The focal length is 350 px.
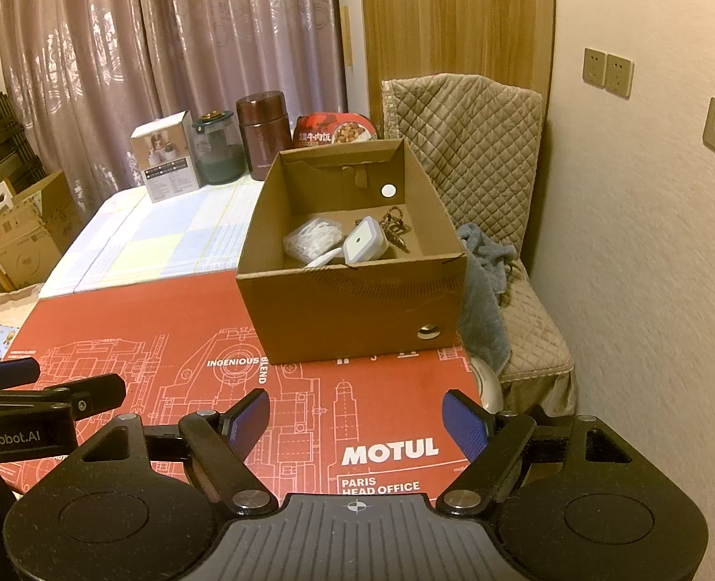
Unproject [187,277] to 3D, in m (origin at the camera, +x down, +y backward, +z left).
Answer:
(-0.024, -0.542, 0.278)

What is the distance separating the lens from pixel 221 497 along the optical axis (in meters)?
0.055

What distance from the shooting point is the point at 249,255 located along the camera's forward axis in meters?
0.364

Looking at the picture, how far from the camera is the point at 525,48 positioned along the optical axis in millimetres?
703

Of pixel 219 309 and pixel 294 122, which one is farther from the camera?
pixel 294 122

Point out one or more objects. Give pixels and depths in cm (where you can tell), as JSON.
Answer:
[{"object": "keyring", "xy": [396, 227]}, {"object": "blue towel", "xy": [484, 284], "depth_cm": 76.7}, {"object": "red printed mat", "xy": [175, 332], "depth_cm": 45.1}, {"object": "open cardboard box", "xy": [352, 308], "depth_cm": 34.6}, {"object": "white square case", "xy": [365, 242], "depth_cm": 48.3}, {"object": "quilted chair", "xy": [492, 179], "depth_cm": 87.0}]

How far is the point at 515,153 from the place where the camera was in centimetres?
82.4

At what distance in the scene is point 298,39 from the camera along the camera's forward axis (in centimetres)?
131.2

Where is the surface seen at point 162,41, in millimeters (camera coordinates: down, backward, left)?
(-1122, -1135, 858)

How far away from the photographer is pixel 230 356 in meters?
0.415

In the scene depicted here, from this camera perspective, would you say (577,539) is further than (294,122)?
No

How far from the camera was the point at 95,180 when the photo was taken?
5.127 feet

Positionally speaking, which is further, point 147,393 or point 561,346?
point 561,346

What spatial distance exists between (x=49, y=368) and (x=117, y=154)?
160.9 centimetres

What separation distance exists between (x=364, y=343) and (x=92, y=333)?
1.439 ft

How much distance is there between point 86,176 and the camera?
1.527 meters

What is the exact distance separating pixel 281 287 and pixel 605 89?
2.651ft

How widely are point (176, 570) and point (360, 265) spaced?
28.7cm
